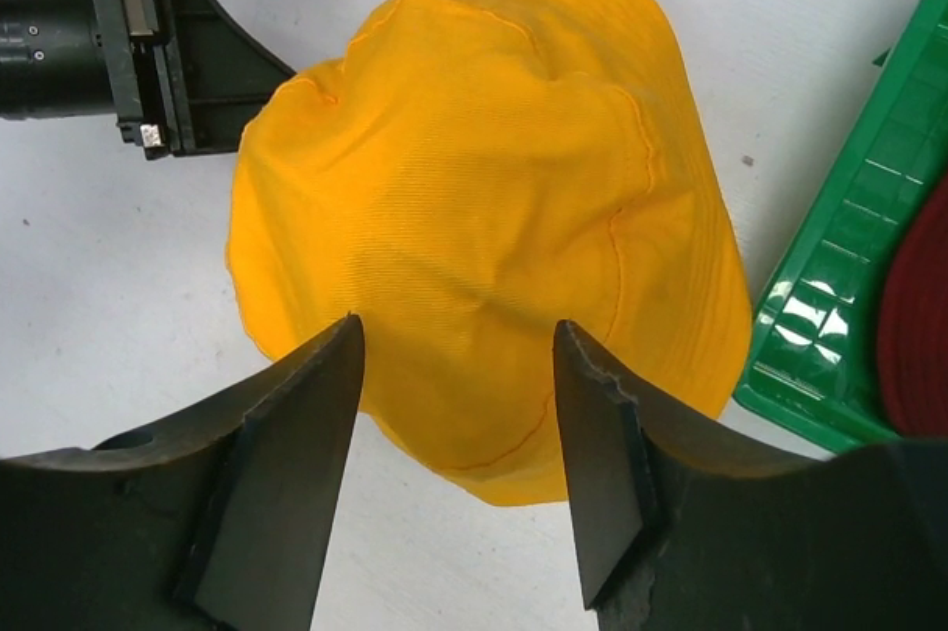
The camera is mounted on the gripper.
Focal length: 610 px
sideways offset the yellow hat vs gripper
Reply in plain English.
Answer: The side offset from the fingertips to the yellow hat works out to 0.7 centimetres to the right.
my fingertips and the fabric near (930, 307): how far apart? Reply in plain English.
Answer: Straight-line range from the fingertips to the fabric near (930, 307): 28.6 centimetres.
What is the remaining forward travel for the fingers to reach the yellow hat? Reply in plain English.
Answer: For the fingertips to be even with the yellow hat, the arm must advance 3.9 centimetres.
